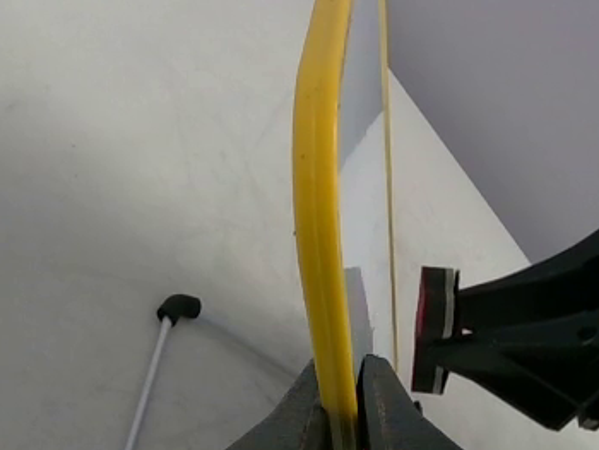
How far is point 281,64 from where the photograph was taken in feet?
1.946

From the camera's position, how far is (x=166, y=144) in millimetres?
417

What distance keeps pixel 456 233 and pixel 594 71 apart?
26.1cm

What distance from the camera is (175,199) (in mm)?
394

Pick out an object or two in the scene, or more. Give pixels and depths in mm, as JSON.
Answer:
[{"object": "whiteboard", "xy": [322, 182], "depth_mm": 84}]

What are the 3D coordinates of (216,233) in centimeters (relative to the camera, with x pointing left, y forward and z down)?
(4.8, 40.4, 0.6)

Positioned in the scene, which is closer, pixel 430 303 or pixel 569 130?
pixel 430 303

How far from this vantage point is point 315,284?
90 mm

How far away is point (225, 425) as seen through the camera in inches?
12.86

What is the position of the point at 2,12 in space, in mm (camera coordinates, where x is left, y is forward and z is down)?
(156, 379, -111)

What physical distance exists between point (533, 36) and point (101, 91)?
54.0cm

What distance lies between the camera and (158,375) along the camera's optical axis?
0.316 metres

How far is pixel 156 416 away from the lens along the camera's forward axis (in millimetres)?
302

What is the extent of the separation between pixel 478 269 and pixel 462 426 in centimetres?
22.3

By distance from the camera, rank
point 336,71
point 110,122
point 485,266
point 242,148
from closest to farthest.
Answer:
point 336,71
point 110,122
point 242,148
point 485,266

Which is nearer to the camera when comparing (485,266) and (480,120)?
(485,266)

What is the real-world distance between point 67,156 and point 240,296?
0.117m

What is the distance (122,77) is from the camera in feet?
1.384
